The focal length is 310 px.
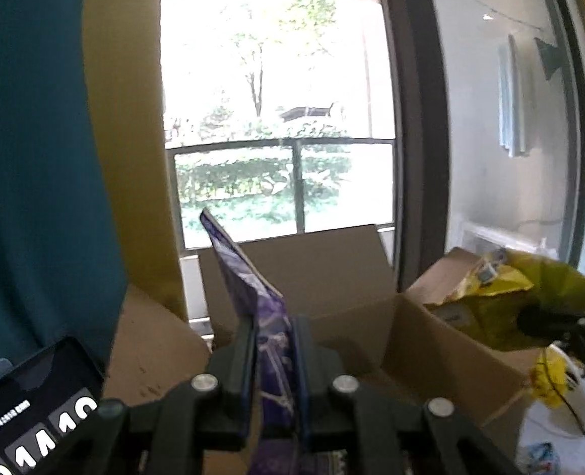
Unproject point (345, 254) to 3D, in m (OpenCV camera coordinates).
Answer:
(0.075, 0.023, 0.432)

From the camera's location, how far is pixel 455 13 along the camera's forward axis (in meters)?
1.37

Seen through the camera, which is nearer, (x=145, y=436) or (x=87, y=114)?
(x=145, y=436)

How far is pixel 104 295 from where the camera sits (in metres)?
0.25

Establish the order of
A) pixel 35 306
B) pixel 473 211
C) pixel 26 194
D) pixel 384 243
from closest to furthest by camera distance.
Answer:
pixel 26 194
pixel 35 306
pixel 384 243
pixel 473 211

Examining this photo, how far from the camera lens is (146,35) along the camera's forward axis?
200 millimetres

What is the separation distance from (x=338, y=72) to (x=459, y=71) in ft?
2.74

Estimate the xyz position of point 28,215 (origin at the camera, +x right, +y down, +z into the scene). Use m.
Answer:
(-0.219, -0.021, 0.188)

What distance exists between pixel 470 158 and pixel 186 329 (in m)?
2.15

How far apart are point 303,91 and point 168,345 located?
193.2 centimetres

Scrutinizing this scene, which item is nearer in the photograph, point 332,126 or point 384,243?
point 384,243

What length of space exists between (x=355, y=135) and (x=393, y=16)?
1.74 metres

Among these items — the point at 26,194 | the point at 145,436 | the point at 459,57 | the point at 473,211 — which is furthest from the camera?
the point at 473,211

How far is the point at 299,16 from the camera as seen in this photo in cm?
170.4

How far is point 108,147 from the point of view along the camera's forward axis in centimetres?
21.1

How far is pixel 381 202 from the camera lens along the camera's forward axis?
7.190 feet

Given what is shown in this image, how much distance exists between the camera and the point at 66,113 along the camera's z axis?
16.8 centimetres

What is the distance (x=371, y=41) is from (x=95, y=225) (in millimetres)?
2460

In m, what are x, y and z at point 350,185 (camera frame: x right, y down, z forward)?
(0.397, -0.355, 2.056)

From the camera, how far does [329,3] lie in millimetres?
1751

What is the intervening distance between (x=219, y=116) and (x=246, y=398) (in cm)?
183.7

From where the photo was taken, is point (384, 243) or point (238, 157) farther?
point (238, 157)

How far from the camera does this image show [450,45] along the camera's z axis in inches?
60.79
